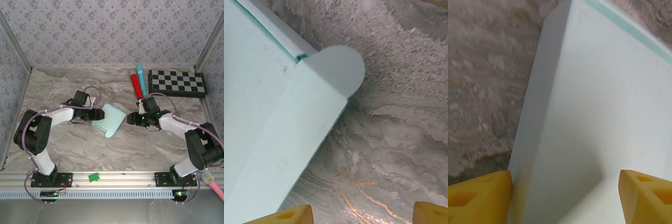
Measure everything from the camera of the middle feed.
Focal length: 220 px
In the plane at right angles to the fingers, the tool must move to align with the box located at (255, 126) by 72 mm to the left and 14 mm up.
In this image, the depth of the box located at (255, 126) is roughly 144 mm.
